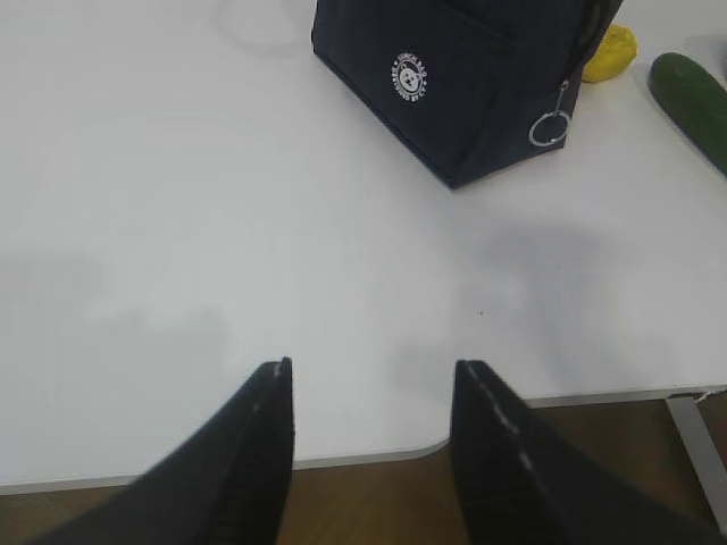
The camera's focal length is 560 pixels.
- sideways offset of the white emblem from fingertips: 26 mm to the right
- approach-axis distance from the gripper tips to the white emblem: 312 mm
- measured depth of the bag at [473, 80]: 355 mm
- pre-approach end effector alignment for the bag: 65 mm to the right, then 48 mm up
